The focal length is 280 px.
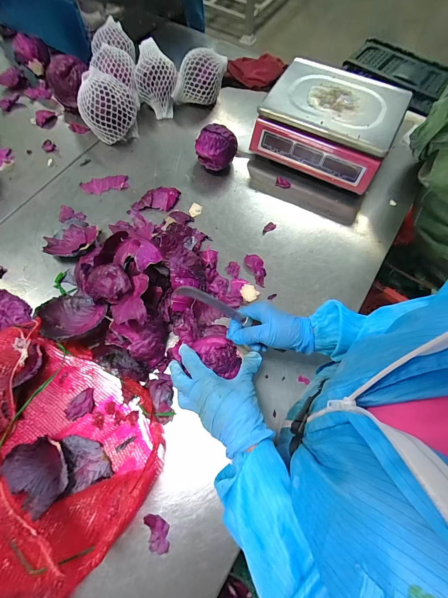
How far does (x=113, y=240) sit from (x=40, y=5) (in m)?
0.806

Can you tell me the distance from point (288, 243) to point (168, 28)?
92.4 centimetres

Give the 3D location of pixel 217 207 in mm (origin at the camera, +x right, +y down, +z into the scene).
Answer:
(-15, -213, 659)

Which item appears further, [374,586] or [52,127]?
[52,127]

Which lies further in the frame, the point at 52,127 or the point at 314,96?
the point at 52,127

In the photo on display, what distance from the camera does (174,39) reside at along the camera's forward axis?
0.978m

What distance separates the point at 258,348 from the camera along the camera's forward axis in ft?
1.408

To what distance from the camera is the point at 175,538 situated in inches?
16.23

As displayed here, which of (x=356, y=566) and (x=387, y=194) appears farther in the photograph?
(x=387, y=194)

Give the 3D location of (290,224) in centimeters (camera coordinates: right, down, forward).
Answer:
(14.9, -16.7, 63.4)

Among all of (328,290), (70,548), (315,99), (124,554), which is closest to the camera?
(70,548)

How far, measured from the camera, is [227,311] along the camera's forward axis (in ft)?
1.350

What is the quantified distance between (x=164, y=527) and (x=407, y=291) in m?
1.021

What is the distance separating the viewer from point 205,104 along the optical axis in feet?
2.558

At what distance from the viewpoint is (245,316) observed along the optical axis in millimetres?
419

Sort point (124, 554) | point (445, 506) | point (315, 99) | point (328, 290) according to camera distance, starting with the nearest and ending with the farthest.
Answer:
point (445, 506) < point (124, 554) < point (328, 290) < point (315, 99)

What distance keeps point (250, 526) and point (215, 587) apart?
8.15 inches

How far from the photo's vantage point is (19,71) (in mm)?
796

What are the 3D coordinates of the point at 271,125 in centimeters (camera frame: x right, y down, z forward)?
(10.7, -39.6, 64.1)

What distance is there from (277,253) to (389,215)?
0.285m

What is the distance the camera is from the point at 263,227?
63.2 centimetres

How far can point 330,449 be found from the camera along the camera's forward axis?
233 millimetres

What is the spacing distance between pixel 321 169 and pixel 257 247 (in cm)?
24.0
